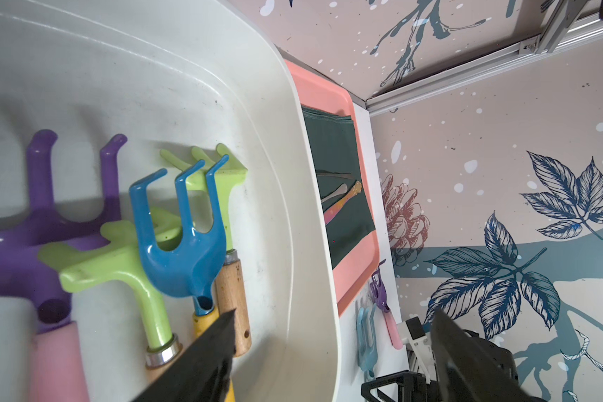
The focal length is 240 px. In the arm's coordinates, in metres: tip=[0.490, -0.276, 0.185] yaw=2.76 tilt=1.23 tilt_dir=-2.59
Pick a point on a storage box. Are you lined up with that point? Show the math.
Storage box: pixel (255, 133)
Going straight down, the gripper lands at: (161, 308)
Offset right in the picture ≈ 0.058 m
Offset up in the picture ≈ 0.163 m
Picture right, in the arm's axes = (cos(yaw), sin(yaw)) = (cos(2.76), sin(2.76)) = (-0.928, 0.372)
Picture up, in the arm's axes = (-sin(yaw), cos(yaw)) = (-0.372, -0.928)
Move = offset right × picture right + offset up × picture up = 0.058 × (-0.928, 0.372) + 0.163 × (-0.372, -0.928) = (-0.114, -0.130) m
Target = tip + move = (0.490, -0.276) + (-0.114, -0.130) = (0.376, -0.406) m
Distance to move = √((-0.114)² + (-0.130)²) = 0.173 m
Lined up (within 0.02 m)? 0.173 ≥ 0.02, so no
